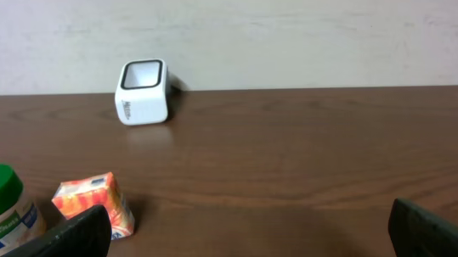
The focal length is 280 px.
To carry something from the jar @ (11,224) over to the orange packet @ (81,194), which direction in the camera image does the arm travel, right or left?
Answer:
right
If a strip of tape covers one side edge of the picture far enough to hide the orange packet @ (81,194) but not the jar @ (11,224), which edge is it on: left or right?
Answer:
right
